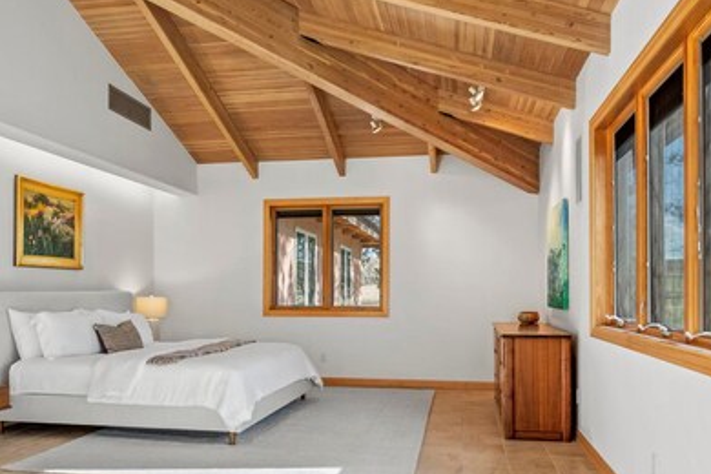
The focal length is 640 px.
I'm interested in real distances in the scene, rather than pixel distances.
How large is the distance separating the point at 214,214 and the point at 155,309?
5.09ft

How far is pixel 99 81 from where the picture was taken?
6433mm

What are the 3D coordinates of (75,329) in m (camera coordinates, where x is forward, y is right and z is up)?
(5.66, -2.52, -0.83)

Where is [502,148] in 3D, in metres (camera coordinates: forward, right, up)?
(6.94, 1.56, 0.93)

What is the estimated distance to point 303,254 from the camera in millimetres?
8373

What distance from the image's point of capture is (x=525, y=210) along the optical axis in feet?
25.1

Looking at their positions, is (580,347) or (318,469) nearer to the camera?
(318,469)

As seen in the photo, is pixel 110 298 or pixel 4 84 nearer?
pixel 4 84

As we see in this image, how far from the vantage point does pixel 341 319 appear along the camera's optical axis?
7951 mm

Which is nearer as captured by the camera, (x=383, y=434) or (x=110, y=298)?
(x=383, y=434)

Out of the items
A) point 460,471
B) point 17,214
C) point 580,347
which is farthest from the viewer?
point 17,214

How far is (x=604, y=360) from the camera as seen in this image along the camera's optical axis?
4015mm

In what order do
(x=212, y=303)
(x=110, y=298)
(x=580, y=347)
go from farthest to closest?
(x=212, y=303), (x=110, y=298), (x=580, y=347)

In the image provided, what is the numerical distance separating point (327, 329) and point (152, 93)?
343cm

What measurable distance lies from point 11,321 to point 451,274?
475 centimetres

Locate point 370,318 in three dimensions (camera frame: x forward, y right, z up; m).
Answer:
(7.89, 0.19, -1.02)

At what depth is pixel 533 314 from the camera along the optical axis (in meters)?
5.83

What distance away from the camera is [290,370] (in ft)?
19.1

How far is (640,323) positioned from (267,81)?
4.68m

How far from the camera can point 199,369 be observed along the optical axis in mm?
4858

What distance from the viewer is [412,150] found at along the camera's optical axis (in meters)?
7.86

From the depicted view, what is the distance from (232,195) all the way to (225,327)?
5.64 feet

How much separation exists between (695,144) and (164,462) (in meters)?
3.66
